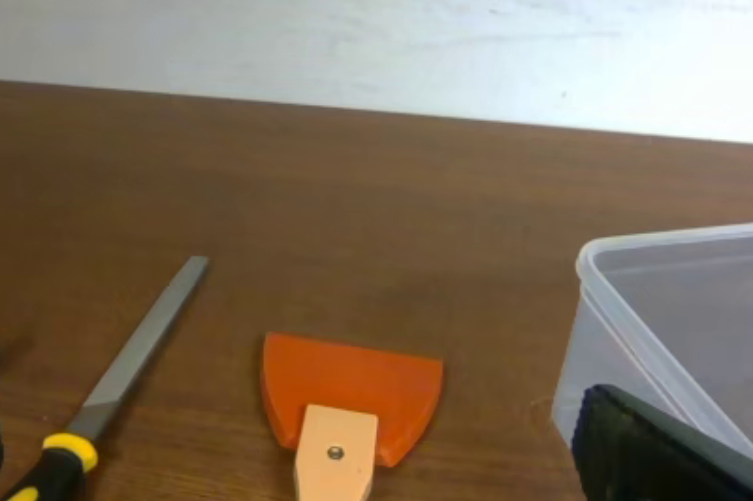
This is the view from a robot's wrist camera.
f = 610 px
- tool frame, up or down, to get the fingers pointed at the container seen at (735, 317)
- down
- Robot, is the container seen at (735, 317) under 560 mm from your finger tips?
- yes
